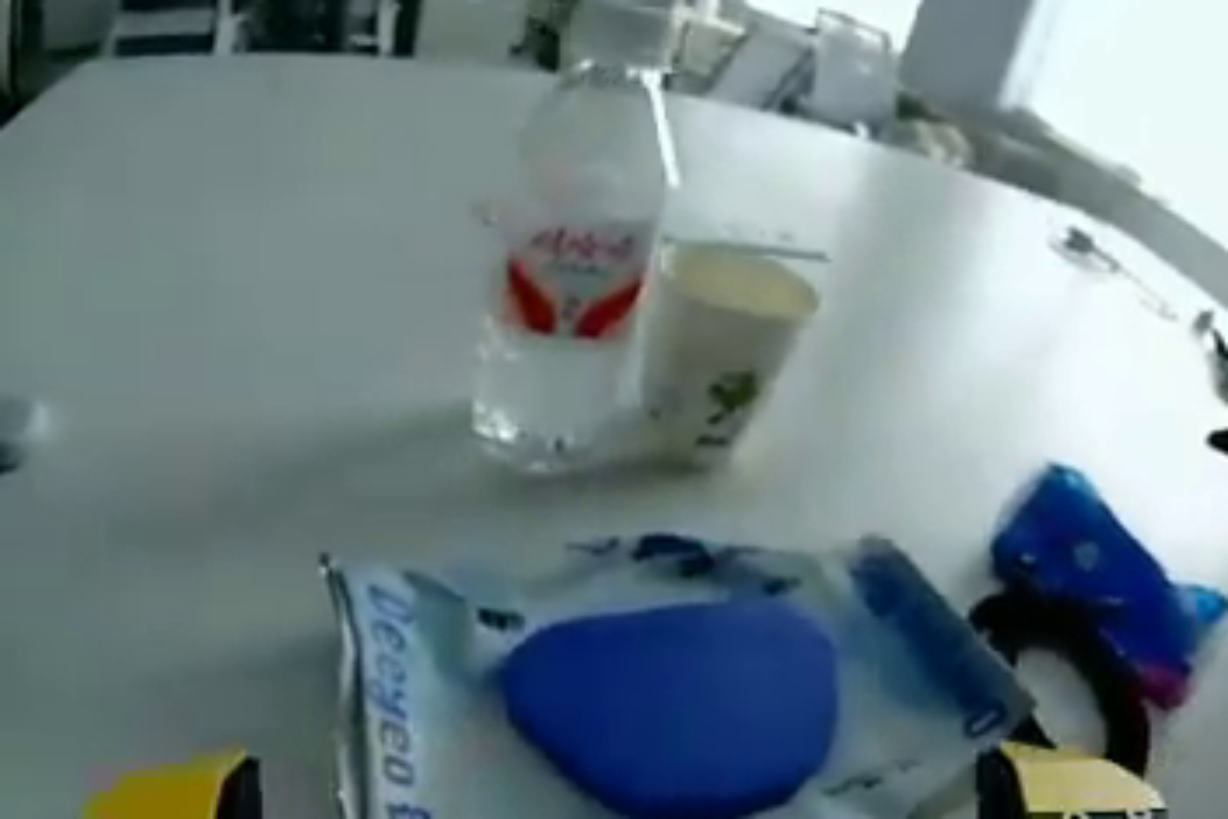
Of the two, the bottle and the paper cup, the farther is the paper cup.
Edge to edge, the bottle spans 55 millimeters.
